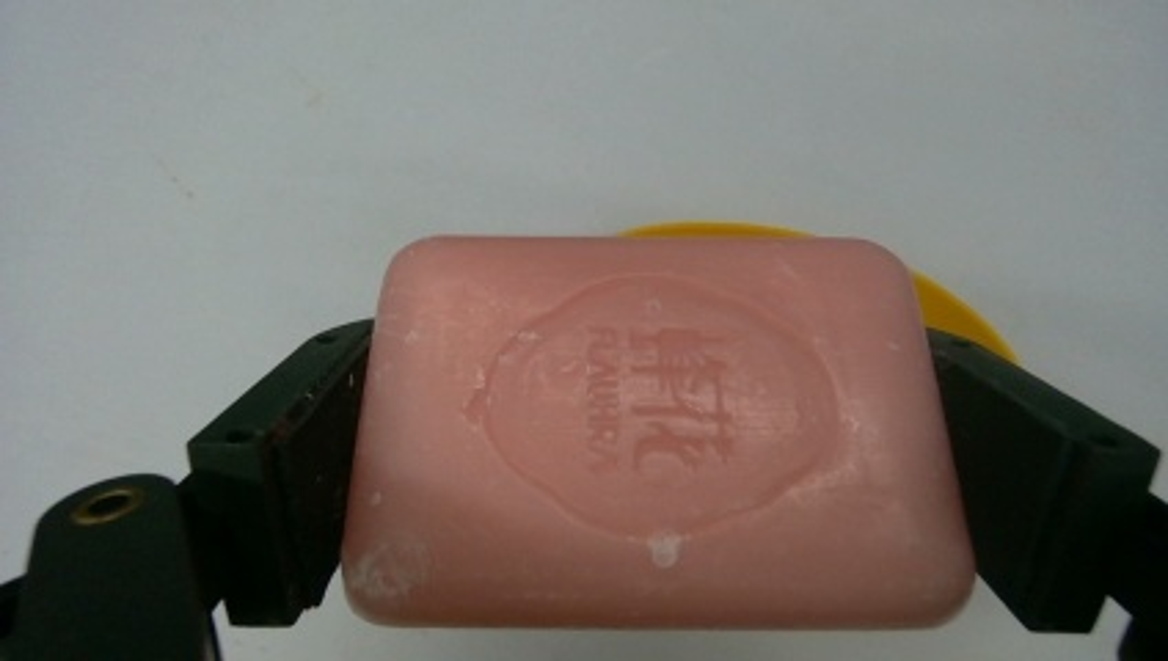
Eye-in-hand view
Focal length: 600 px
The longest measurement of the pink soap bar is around 7 cm.
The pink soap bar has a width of 5 cm.
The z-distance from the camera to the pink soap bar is 7 cm.
